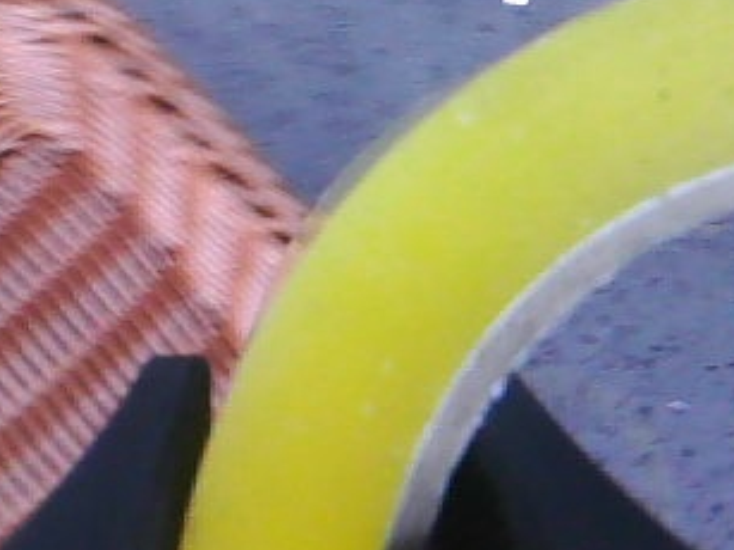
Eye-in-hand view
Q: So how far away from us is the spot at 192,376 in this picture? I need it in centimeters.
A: ~10.5 centimeters.
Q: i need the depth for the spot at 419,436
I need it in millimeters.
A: ~88 millimeters.
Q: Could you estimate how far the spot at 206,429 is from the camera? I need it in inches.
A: ~4.1 inches.
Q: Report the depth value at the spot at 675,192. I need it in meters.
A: ~0.085 meters.
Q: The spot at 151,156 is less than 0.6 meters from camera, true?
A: Yes.
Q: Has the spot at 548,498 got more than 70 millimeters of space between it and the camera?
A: Yes.
